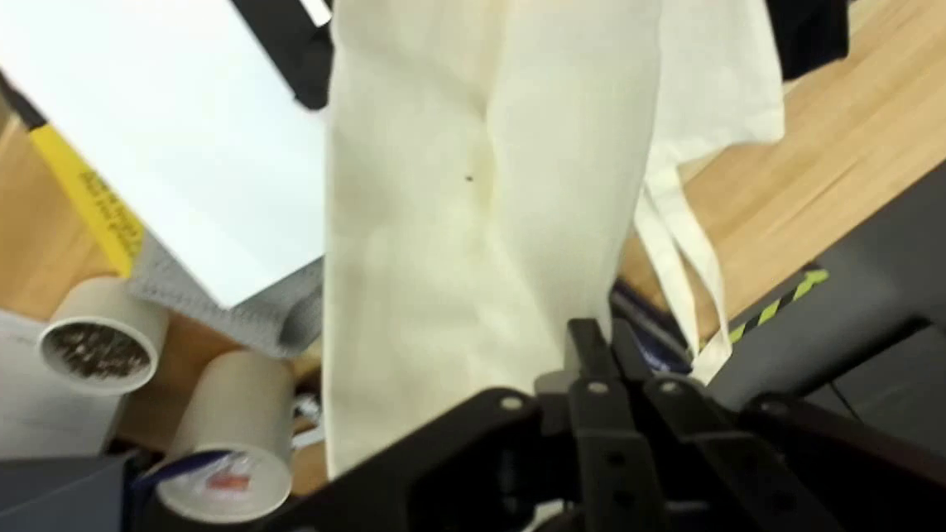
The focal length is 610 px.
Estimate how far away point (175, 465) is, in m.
0.43
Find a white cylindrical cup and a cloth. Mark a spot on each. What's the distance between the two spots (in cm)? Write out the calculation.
White cylindrical cup: at (237, 416), depth ≈ 48.0 cm
Cloth: at (274, 323), depth ≈ 46.9 cm
Offset across the image ≈ 8.1 cm
Depth offset = 48.0 - 46.9 = 1.1 cm
Total distance = sqrt(offset across the image^2 + depth offset^2) = sqrt(8.1^2 + 1.1^2) = 8.2 cm
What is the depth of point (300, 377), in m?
0.57
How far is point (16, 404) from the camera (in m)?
0.44
